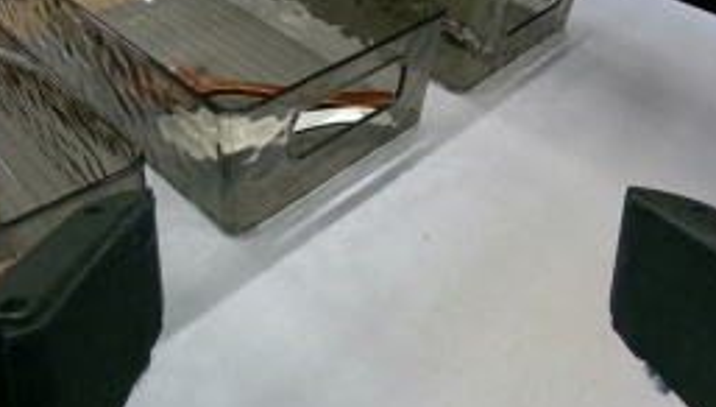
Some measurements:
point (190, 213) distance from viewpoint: 0.305 metres
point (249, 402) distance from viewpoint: 0.240 metres
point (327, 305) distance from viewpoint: 0.276 metres
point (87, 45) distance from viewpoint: 0.305 metres
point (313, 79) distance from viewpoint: 0.265 metres
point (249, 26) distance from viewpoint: 0.437 metres
